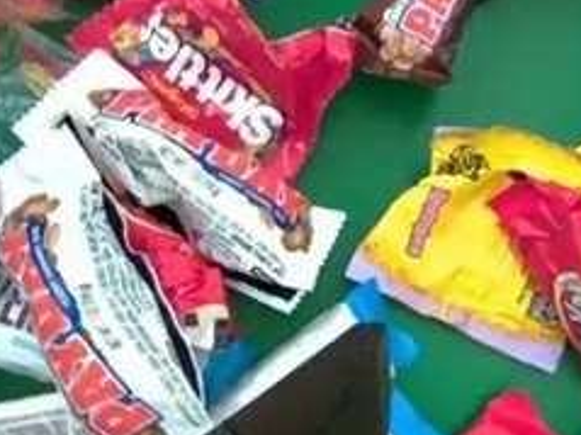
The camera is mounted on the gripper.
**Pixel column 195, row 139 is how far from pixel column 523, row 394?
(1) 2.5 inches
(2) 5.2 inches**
2

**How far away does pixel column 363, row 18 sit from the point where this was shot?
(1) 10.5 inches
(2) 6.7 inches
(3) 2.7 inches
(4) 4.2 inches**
1

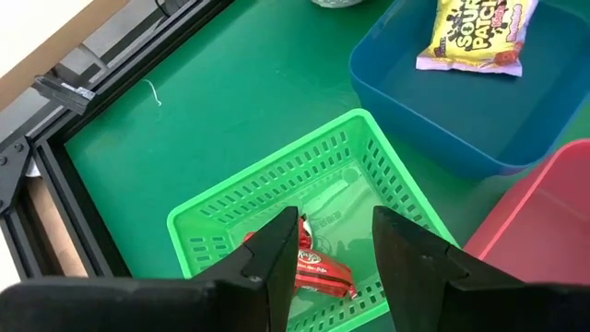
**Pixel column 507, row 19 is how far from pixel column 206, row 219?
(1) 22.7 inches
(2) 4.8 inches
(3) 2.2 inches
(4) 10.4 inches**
4

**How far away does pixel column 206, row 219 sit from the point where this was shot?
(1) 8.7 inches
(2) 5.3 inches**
1

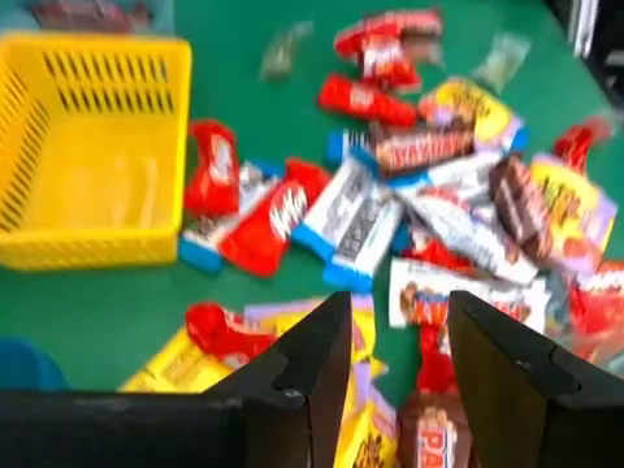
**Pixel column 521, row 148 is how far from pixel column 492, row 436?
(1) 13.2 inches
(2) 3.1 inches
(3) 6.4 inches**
1

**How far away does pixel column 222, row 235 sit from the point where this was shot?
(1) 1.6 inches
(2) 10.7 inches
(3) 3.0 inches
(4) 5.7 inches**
2

